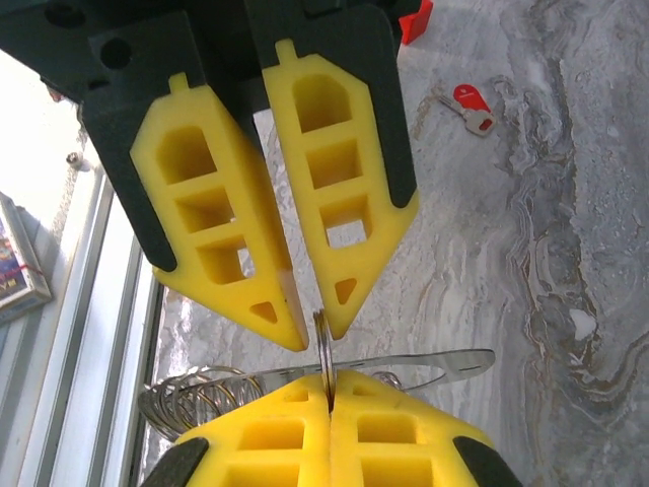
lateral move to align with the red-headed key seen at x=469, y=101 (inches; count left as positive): -4.9
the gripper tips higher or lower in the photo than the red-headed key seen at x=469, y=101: lower
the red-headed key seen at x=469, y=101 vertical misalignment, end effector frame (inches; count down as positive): -1.5
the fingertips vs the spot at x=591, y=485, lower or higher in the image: higher
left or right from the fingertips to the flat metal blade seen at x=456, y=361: right
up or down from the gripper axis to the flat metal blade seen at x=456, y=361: down
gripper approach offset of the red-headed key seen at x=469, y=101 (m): 0.292
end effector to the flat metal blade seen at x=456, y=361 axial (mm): 131
